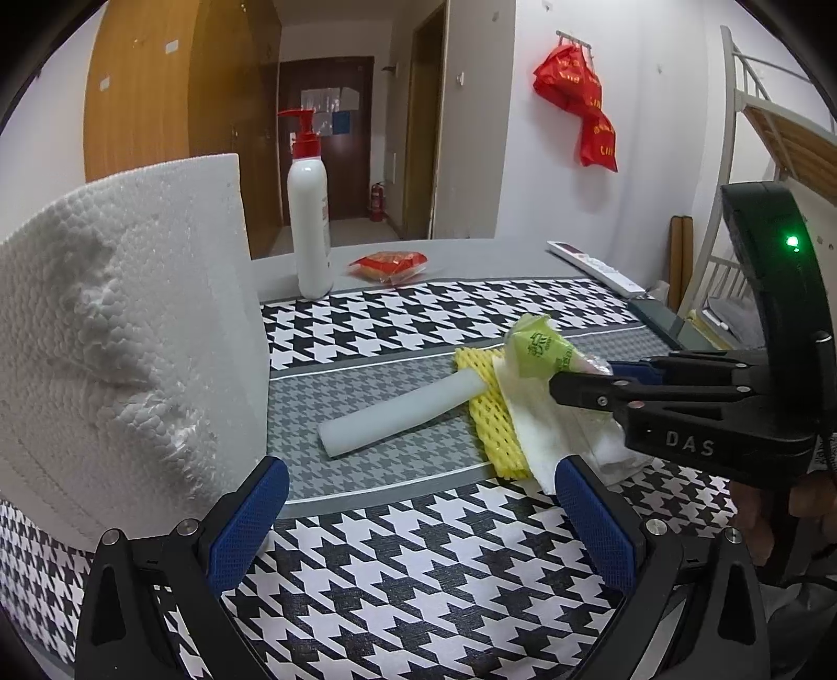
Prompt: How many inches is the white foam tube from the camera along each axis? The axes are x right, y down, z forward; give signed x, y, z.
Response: [-0.6, 1.3, 7.5]

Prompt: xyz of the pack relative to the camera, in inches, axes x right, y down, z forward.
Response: [2.6, -0.3, 6.8]

